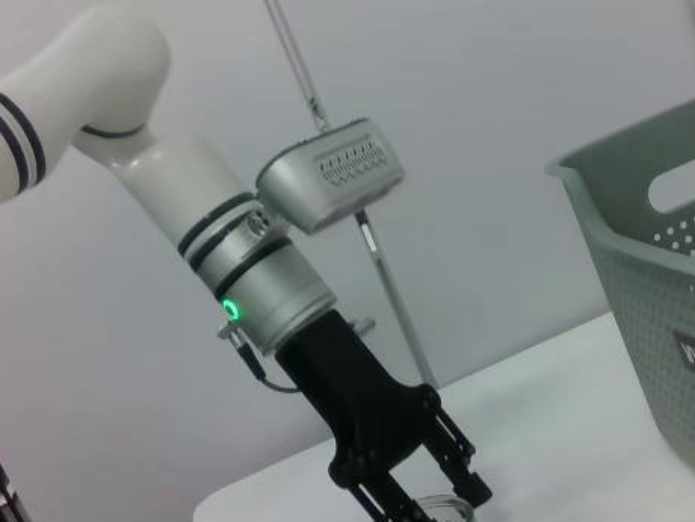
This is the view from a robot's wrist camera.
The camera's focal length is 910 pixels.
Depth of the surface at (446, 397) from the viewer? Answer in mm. 825
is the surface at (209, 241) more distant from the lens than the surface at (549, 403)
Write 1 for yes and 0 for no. 0
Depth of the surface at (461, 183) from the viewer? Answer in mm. 833
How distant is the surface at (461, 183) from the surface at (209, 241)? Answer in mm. 359
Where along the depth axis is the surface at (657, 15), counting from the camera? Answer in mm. 822
